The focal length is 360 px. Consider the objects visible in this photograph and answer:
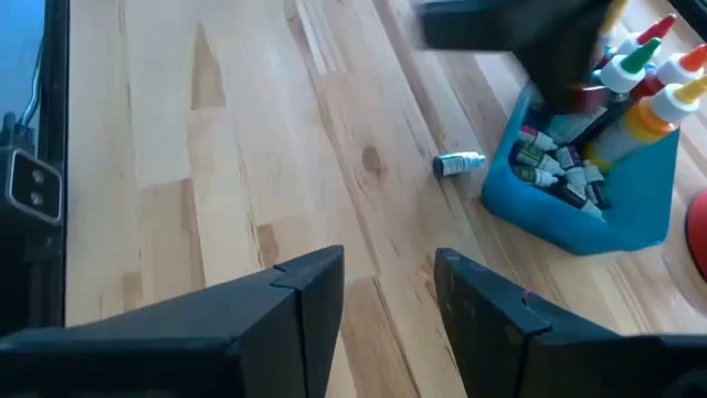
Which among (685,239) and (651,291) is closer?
(651,291)

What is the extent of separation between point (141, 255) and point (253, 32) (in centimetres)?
25.0

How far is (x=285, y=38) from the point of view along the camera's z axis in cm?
38.0

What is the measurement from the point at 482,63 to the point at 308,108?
20.3cm

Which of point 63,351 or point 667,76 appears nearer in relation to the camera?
point 63,351

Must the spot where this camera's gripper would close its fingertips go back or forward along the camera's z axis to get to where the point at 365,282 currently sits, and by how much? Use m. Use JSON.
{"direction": "forward", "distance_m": 0.175}

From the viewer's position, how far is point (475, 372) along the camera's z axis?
0.258 feet

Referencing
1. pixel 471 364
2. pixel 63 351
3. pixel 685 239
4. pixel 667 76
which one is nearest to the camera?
pixel 63 351

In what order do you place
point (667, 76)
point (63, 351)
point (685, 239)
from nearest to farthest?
point (63, 351) → point (667, 76) → point (685, 239)

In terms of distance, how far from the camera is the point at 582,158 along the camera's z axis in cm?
35.0

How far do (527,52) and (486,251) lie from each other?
166 mm

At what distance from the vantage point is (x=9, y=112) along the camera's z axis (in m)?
0.295

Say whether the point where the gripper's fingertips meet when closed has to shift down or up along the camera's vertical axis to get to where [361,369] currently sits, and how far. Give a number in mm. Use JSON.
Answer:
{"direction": "down", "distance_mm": 105}

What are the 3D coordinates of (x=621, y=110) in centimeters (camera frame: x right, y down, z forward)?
(22.6, -7.7, 30.7)

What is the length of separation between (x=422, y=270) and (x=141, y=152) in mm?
259

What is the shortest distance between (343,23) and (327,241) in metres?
0.253

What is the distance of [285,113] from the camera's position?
13.41 inches

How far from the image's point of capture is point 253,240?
0.287 meters

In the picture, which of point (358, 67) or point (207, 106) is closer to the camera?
point (207, 106)

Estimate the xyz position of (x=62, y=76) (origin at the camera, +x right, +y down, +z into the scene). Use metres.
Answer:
(-0.274, -0.112, 0.326)

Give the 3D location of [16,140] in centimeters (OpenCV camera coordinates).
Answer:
(-27.3, -4.6, 28.1)

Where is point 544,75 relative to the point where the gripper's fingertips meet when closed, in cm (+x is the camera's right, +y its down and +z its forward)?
(9.7, -9.1, 9.9)

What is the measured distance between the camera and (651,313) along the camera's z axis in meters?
0.301

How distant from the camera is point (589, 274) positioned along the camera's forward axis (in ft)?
1.016

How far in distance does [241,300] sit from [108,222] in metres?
0.282

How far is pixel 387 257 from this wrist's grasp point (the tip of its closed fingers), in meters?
0.188

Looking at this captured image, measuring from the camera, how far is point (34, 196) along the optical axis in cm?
24.6
